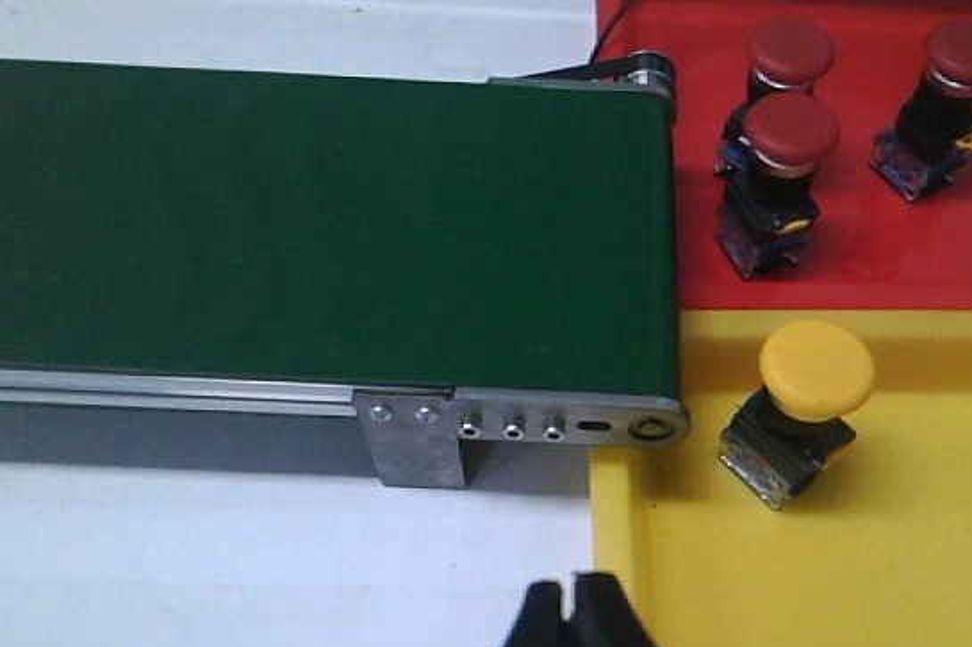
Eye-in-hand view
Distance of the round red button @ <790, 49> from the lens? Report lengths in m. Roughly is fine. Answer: around 0.37 meters
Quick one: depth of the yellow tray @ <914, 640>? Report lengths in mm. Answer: around 319 millimeters
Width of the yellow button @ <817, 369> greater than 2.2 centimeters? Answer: yes
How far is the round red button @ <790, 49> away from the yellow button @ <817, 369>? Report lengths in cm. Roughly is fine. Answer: around 16 centimeters
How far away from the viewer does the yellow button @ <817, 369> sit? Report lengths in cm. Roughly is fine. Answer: around 29 centimeters
